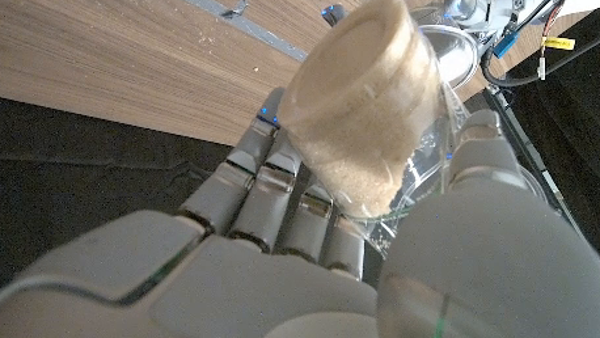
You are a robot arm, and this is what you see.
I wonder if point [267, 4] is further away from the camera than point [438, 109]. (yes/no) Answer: Yes
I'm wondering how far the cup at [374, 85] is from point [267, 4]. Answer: My estimate is 40.2 centimeters.
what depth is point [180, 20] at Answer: Around 42.9 centimeters.
